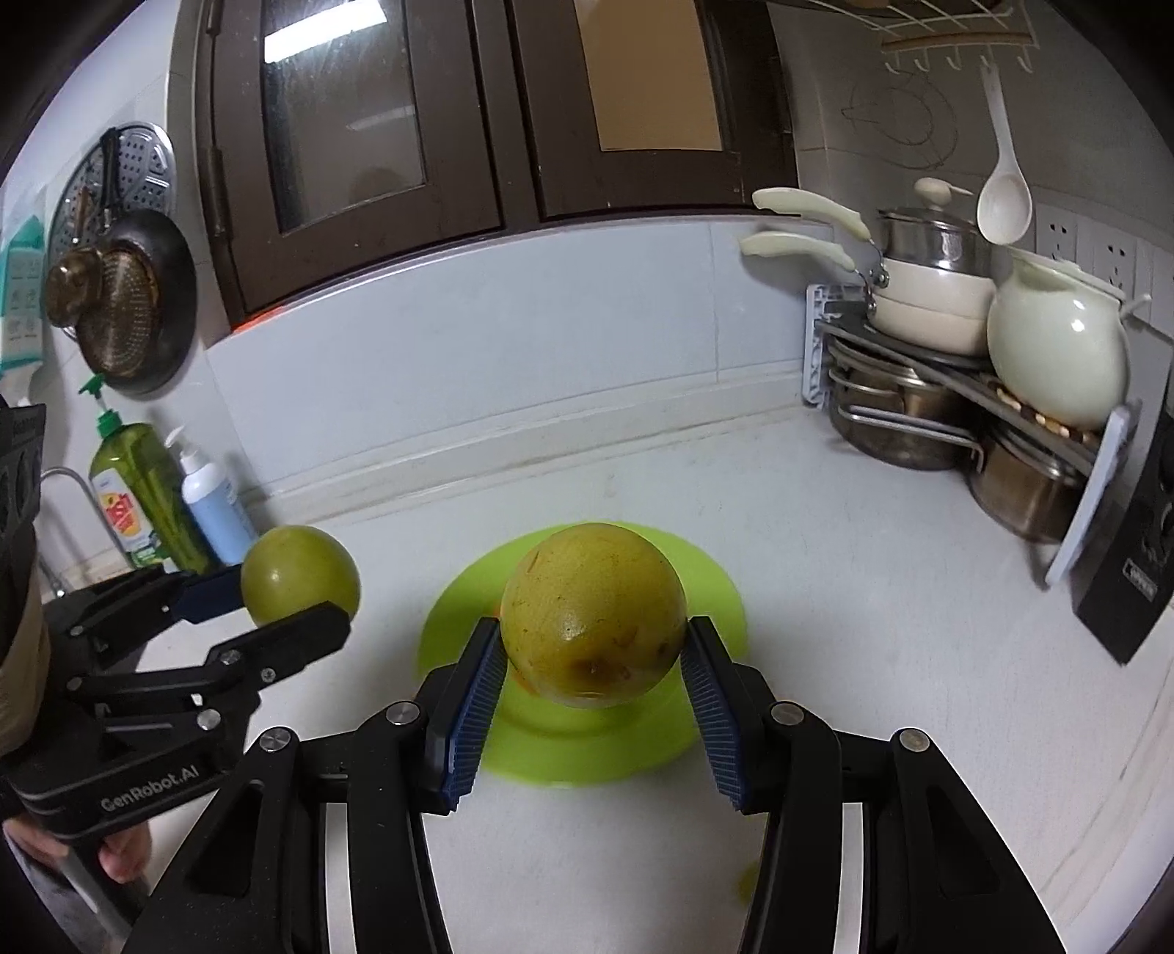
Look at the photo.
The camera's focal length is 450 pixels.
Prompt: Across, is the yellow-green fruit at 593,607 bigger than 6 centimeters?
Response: Nope

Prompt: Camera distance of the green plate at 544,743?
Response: Roughly 23.0 centimeters

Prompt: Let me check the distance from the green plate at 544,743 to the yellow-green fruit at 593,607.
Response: Roughly 17.5 centimeters

